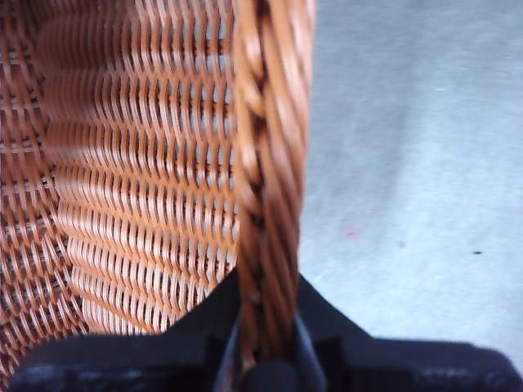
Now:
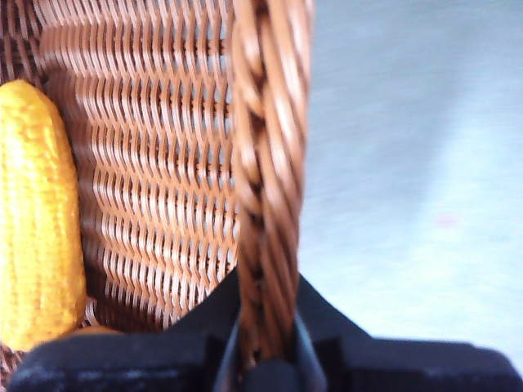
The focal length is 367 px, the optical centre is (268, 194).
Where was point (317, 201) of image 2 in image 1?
hidden
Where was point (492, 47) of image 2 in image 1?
[362, 73]
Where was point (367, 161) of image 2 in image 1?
hidden
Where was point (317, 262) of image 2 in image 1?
hidden
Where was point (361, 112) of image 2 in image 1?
hidden
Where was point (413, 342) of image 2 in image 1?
on the gripper
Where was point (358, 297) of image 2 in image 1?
hidden
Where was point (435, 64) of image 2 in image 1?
[315, 93]
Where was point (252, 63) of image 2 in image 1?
moved
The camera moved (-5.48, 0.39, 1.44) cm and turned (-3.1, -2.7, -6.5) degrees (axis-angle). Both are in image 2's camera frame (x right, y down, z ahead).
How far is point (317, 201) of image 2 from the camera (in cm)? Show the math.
In image 1: hidden, so can't triangulate
Depth by eye ≈ 28.0 cm
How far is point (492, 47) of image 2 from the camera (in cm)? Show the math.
In image 1: (362, 73)
Lens distortion: small
Without the rotation = (362, 73) rotated by (3.1, 2.7, 6.5) degrees = (397, 62)
Shift in x = 397 - 492 = -95 px
Pixels from centre = 397 - 268 = 129 px
Depth = (focal length · move right - pixels from centre · move ahead) / shift = (367 · (-5.48) - 129 · 1.44) / (-95) = (-2011.16 - 185.76) / (-95) = -2196.92 / (-95) = 23.1 cm
